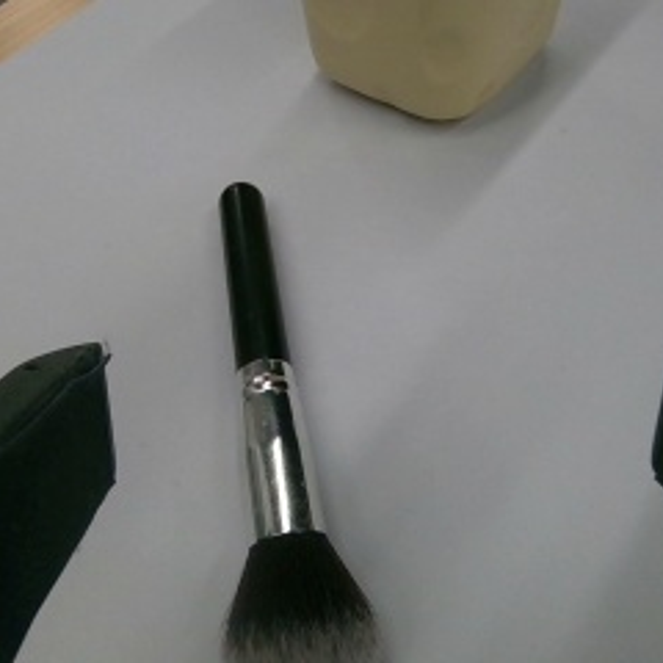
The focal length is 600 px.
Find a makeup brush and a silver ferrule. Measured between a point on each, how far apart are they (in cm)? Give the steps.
Makeup brush: at (299, 614), depth ~ 12.8 cm
Silver ferrule: at (285, 506), depth ~ 14.8 cm
Difference across the image ~ 1.8 cm
Depth difference = 14.8 - 12.8 = 2.0 cm
Distance = sqrt(difference across the image**2 + depth difference**2) = sqrt(1.8**2 + 2.0**2) = 2.7 cm
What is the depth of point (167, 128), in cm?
25.9
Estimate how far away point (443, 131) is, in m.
0.236
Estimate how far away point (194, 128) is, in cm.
25.7
